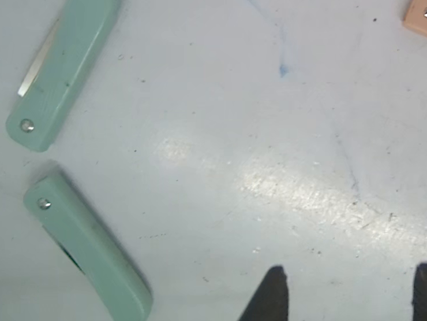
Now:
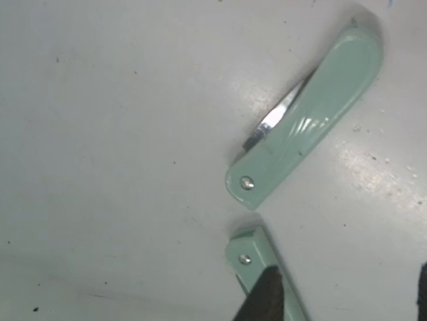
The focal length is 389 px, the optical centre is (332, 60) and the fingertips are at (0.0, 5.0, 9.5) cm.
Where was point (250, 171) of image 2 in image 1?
[28, 114]
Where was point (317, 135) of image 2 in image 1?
[78, 67]
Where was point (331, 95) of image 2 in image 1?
[82, 30]
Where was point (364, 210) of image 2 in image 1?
[148, 132]
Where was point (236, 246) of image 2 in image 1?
[32, 192]
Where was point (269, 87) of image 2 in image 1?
[33, 36]
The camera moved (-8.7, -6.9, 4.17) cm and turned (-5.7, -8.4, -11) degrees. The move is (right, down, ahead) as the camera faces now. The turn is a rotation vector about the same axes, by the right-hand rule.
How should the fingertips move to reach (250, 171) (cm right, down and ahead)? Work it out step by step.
Same point in image 1: (28, 114)
Lens distortion: small
With the camera's turn undone = (28, 114) rotated by (5.7, 8.4, 11) degrees = (110, 24)
Disparity in y = 24 - 171 = -147 px
Pixels from centre = 24 - 60 = -36 px
Depth = (focal length * move down - pixels from centre * move ahead) / disparity = (389 * (-6.9) - (-36) * 4.17) / (-147) = (-2684.1 - (-150.12)) / (-147) = -2533.98 / (-147) = 17.2 cm
Right of the camera: about -3.6 cm
Down from the camera: about 4.6 cm
From the fingertips = (right, down, depth) - fingertips = (-3.6, 4.6, 17.2) - (0.0, 5.0, 9.5) = (-3.6, -0.4, 7.7) cm
Would the fingertips close on that exact spot? no
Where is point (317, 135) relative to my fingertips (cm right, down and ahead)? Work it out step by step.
Same point in image 1: (78, 67)
Lens distortion: small
With the camera's turn undone = (78, 67) rotated by (5.7, 8.4, 11) degrees = (157, -11)
Disparity in x = 157 - 317 = -160 px
Pixels from centre = 157 - 332 = -175 px
Depth = (focal length * move right - pixels from centre * move ahead) / disparity = (389 * (-8.7) - (-175) * 4.17) / (-160) = (-3384.3 - (-729.75)) / (-160) = -2654.55 / (-160) = 16.6 cm
Right of the camera: about -0.6 cm
Down from the camera: about 3.0 cm
From the fingertips = (right, down, depth) - fingertips = (-0.6, 3.0, 16.6) - (0.0, 5.0, 9.5) = (-0.6, -2.0, 7.1) cm
Would the fingertips close on that exact spot? no
